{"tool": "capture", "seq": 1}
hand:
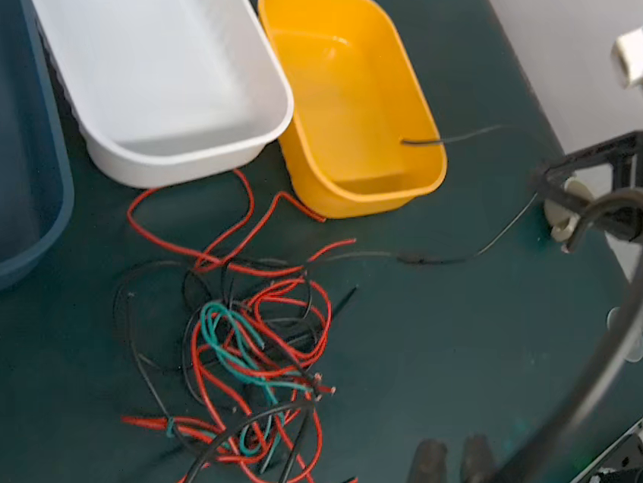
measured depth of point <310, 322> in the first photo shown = 47.1 cm
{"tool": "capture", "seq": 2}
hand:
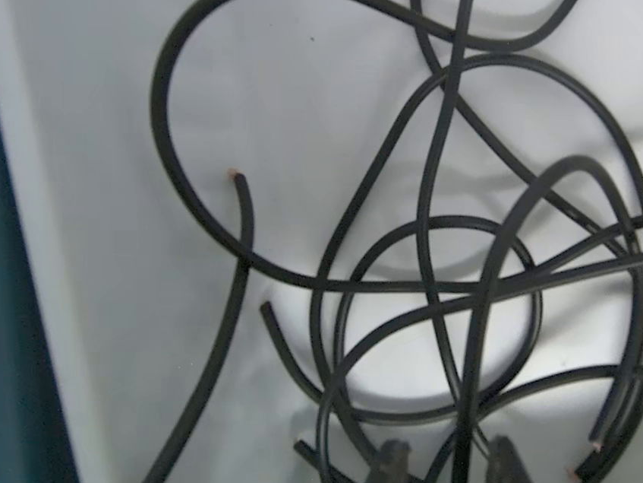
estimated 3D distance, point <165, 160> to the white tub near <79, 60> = 2.3 cm
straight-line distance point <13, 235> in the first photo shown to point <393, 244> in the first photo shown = 30.8 cm
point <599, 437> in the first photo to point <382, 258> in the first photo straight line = 31.5 cm
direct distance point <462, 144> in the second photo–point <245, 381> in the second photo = 8.0 cm
